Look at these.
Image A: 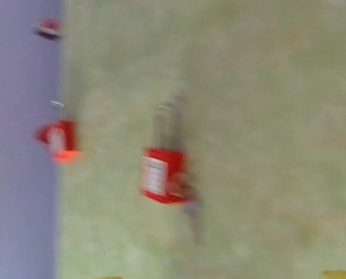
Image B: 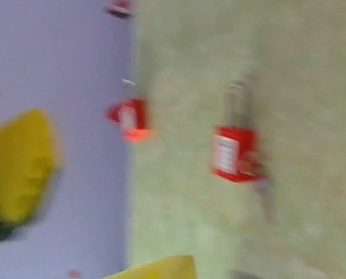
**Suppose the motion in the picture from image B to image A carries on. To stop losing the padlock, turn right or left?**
left

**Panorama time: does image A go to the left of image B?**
no

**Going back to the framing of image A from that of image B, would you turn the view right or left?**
right

